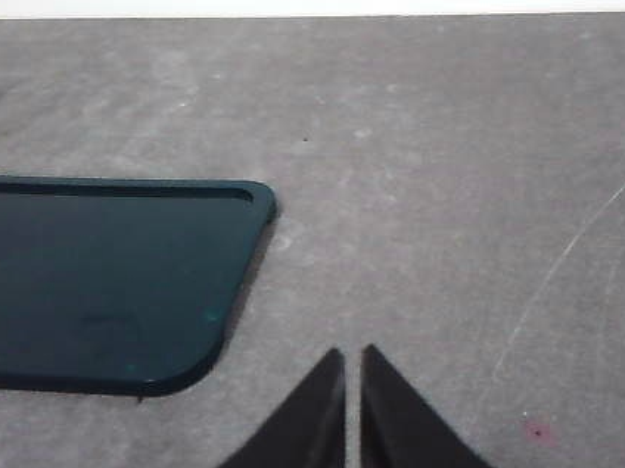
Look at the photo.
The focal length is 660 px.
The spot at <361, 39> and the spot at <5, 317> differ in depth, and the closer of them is the spot at <5, 317>.
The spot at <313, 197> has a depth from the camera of 403 mm.
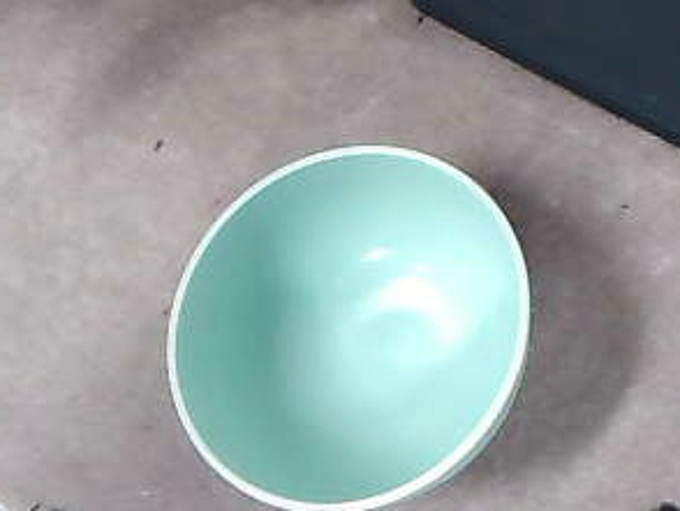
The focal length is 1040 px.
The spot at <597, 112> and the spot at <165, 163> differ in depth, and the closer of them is the spot at <597, 112>.
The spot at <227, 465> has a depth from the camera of 339 mm.
